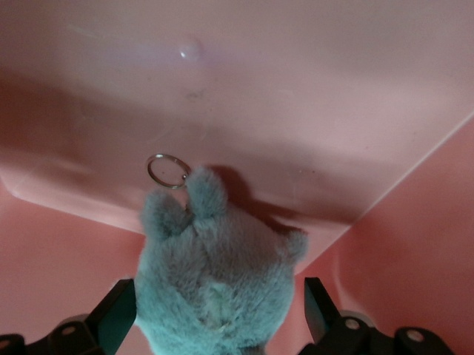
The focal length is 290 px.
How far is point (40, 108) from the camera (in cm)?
14.0
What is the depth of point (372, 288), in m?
0.14
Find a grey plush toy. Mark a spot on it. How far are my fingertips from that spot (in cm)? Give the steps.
Where the fingertips would meet: at (219, 282), depth ≈ 16.4 cm
Grey plush toy: at (214, 281), depth ≈ 13.1 cm
Forward = object depth − fingertip depth = 13.1 − 16.4 = -3.3 cm
Right of the fingertips ≈ 0.0 cm
Down from the fingertips ≈ -1.3 cm
Total distance = √(forward² + right² + down²) = √((-3.3)² + 0.0² + (-1.3)²) = 3.5 cm
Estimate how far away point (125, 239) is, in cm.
20.9
